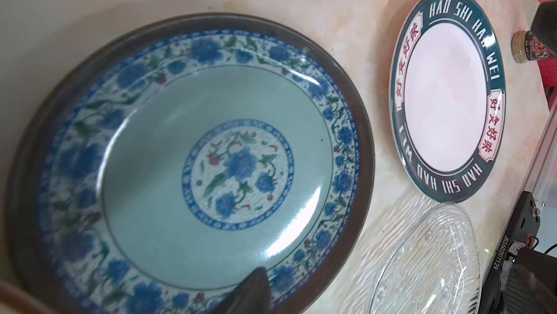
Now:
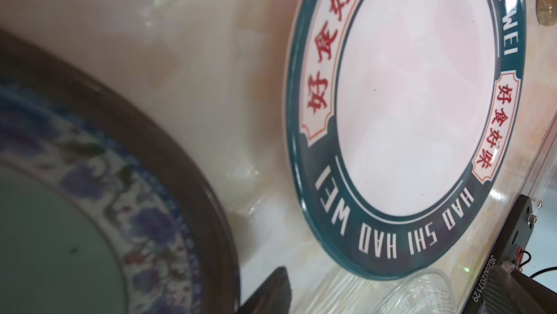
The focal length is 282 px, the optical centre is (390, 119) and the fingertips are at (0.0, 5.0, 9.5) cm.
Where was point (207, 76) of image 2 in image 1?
[358, 80]
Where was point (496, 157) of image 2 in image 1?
[494, 145]
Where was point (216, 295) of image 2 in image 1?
[363, 172]
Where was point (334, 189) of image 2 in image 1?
[405, 138]
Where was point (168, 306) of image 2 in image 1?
[345, 174]
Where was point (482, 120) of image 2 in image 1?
[482, 122]
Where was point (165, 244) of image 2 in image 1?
[347, 144]
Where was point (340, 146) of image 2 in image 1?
[406, 118]
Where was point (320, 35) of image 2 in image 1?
[400, 62]
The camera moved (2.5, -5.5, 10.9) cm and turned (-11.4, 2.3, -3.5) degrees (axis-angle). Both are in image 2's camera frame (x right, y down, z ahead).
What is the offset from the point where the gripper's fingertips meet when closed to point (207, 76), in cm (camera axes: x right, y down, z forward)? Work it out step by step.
In image 1: (358, 80)
Lens distortion: small
With the camera's turn undone = (358, 80) rotated by (11.4, -2.3, 3.5) degrees = (349, 18)
Shift in x = 349 - 207 = 142 px
Pixels from centre = 349 - 390 = -41 px
Depth = (focal length * move right - pixels from centre * move ahead) / shift = (282 * 2.5 - (-41) * 10.9) / 142 = (705 - (-446.9)) / 142 = 1151.9 / 142 = 8.1 cm
Right of the camera = (x - centre x) * depth / focal length = (207 - 390) * 8.1 / 282 = -5.3 cm
Down from the camera = (y - centre y) * depth / focal length = (76 - 119) * 8.1 / 282 = -1.2 cm
Offset = (right, down, depth) - fingertips = (-5.3, -1.2, 8.1) - (0.0, 5.0, 9.5) = (-5.3, -6.2, -1.4) cm
Between the fingers? no
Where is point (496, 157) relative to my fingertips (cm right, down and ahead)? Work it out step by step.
In image 1: (494, 145)
Lens distortion: small
With the camera's turn undone = (494, 145) rotated by (11.4, -2.3, 3.5) degrees = (481, 95)
Shift in y = 95 - 157 = -62 px
Pixels from centre = 95 - 119 = -24 px
Depth = (focal length * move down - pixels from centre * move ahead) / shift = (282 * (-5.5) - (-24) * 10.9) / (-62) = (-1551 - (-261.6)) / (-62) = -1289.4 / (-62) = 20.8 cm
Right of the camera: about 7.8 cm
Down from the camera: about 2.6 cm
Offset = (right, down, depth) - fingertips = (7.8, 2.6, 20.8) - (0.0, 5.0, 9.5) = (7.8, -2.4, 11.3) cm
Between the fingers? no
